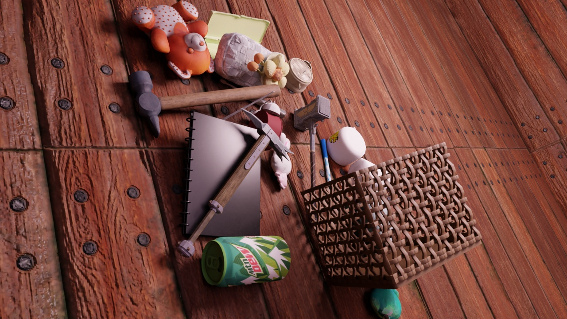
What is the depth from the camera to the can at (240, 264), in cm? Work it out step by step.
Opposite edges: (200, 262), (291, 259)
True span across the line of sight ≈ 16.0 cm
Span in pixels = √((291 − 200)² + (262 − 259)²) = 91 px
Focal length ≈ 410 px
Depth = focal length × true span ÷ span in pixels = 410 × 16.0 ÷ 91 = 72.1 cm
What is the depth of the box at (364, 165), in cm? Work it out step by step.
Opposite edges: (350, 166), (385, 184)
True span across the line of sight ≈ 10.8 cm
Span in pixels = √((385 − 350)² + (184 − 166)²) = 39 px
Depth = focal length × true span ÷ span in pixels = 410 × 10.8 ÷ 39 = 113.5 cm
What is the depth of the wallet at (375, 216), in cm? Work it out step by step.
Opposite edges: (374, 190), (382, 246)
True span across the line of sight ≈ 14.6 cm
Span in pixels = √((382 − 374)² + (246 − 190)²) = 57 px
Depth = focal length × true span ÷ span in pixels = 410 × 14.6 ÷ 57 = 105.0 cm
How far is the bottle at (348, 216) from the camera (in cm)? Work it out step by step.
Opposite edges: (342, 181), (342, 241)
True span across the line of sight ≈ 14.7 cm
Span in pixels = 241 − 181 = 60 px
Depth = focal length × true span ÷ span in pixels = 410 × 14.7 ÷ 60 = 100.5 cm
